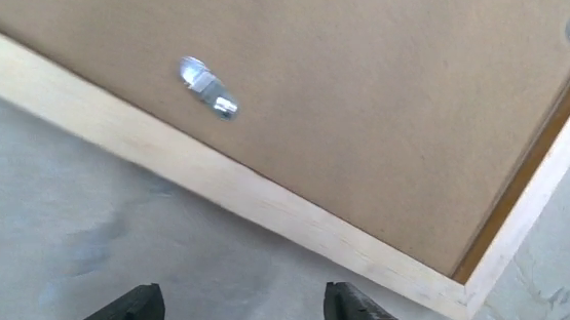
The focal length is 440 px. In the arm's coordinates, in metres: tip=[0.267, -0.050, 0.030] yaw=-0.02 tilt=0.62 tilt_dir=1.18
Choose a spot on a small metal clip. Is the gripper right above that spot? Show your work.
Small metal clip: pixel (212, 92)
Where the gripper would land: (233, 270)
Offset right in the picture ≈ -0.008 m
Offset up in the picture ≈ 0.066 m
Picture right, in the arm's axes = (cos(yaw), sin(yaw)) = (cos(-0.02), sin(-0.02)) = (1.000, -0.020)
Picture up, in the arm's axes = (-sin(yaw), cos(yaw)) = (0.020, 1.000)
Move = offset right * picture right + offset up * picture up = -0.008 * (1.000, -0.020) + 0.066 * (0.020, 1.000) = (-0.007, 0.066) m
New position = tip + move = (0.267, -0.050) + (-0.007, 0.066) = (0.260, 0.016) m
Distance to move = sqrt((-0.007)^2 + 0.066^2) = 0.066 m
Lined up (within 0.02 m)? 0.066 >= 0.02, so no
